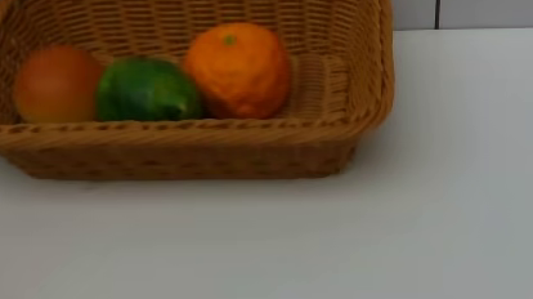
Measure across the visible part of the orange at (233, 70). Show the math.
Actual size ≈ 7.5 cm
Endpoints: (187, 70), (290, 70)
Size in the image = 290 - 187 = 103 px
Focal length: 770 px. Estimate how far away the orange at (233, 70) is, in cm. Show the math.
Distance from the camera = focal length * actual size / size in the image = 770 * 7.5 / 103 = 56.1 cm
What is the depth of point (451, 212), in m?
0.53
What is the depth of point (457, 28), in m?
0.69
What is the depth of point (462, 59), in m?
0.65
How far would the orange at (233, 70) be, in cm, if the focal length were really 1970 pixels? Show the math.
Distance from the camera = focal length * actual size / size in the image = 1970 * 7.5 / 103 = 143.4 cm
